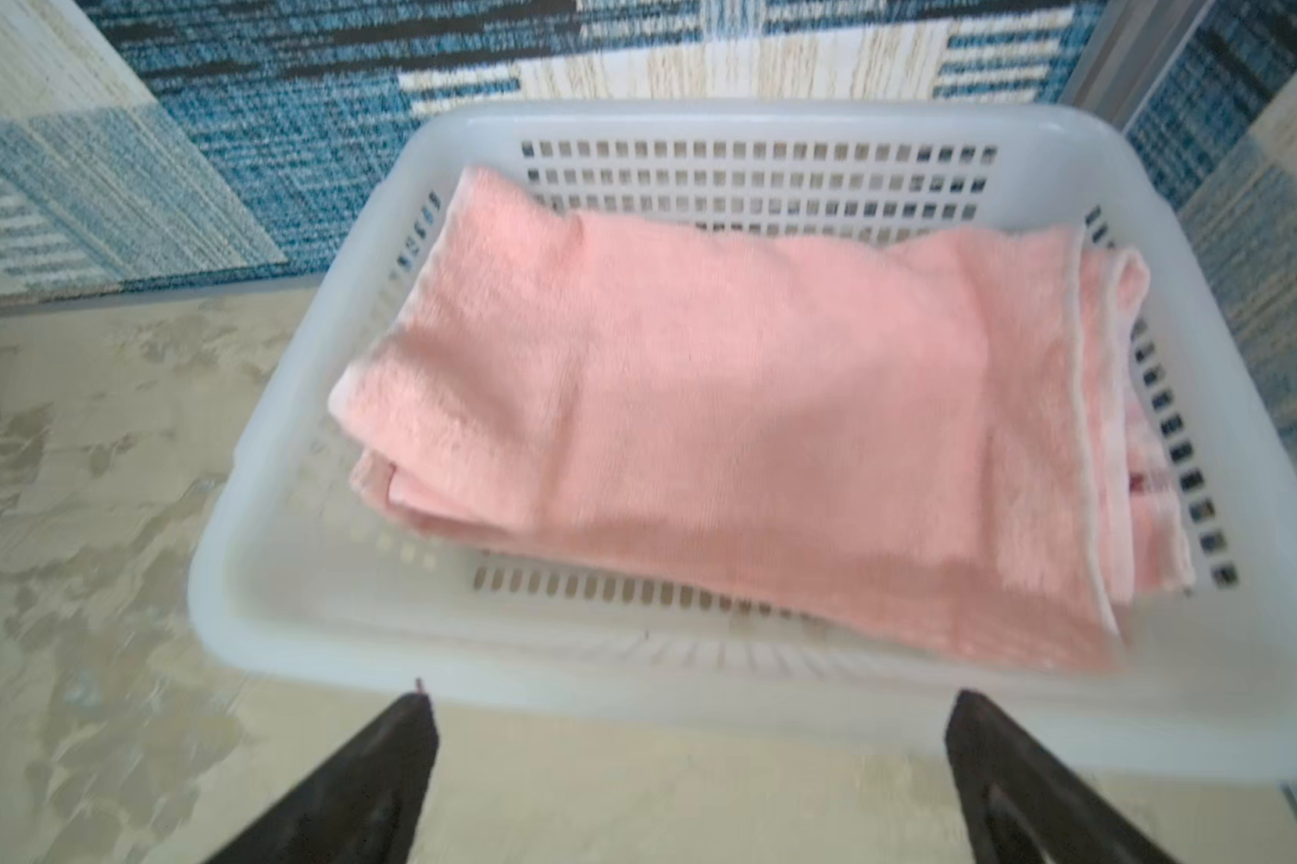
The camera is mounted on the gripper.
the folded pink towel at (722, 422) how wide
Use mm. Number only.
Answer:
185
